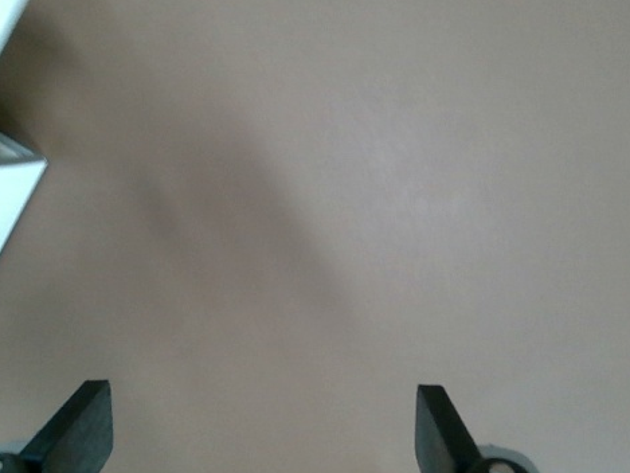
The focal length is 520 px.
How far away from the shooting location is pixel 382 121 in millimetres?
453

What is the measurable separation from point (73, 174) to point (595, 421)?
53.1cm

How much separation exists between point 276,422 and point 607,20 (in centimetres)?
46.3

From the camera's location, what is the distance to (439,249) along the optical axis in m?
0.469

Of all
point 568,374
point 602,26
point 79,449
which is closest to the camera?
point 79,449

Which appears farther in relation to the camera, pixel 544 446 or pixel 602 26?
pixel 544 446

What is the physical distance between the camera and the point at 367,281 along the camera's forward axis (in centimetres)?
47.5

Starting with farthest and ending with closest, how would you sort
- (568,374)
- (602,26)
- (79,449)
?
(568,374) → (602,26) → (79,449)

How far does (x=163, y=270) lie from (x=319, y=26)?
260 mm

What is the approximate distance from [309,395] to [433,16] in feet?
1.173

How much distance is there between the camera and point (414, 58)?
0.444 m

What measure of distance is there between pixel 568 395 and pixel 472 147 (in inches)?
9.68

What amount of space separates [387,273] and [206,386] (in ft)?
0.656

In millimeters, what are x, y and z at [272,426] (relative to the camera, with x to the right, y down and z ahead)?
(-41, 179, 498)

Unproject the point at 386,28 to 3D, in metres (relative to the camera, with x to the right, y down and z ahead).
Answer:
(0.061, -0.179, 0.441)

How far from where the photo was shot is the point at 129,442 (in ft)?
1.652

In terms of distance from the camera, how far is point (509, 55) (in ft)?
1.450

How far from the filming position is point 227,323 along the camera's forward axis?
0.484 meters

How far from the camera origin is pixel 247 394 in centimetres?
49.4

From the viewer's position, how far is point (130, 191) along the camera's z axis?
1.530 feet

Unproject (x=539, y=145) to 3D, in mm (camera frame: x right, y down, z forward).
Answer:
(196, -80, 454)

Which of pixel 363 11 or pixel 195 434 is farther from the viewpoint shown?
pixel 195 434

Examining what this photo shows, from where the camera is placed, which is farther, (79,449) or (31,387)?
(31,387)
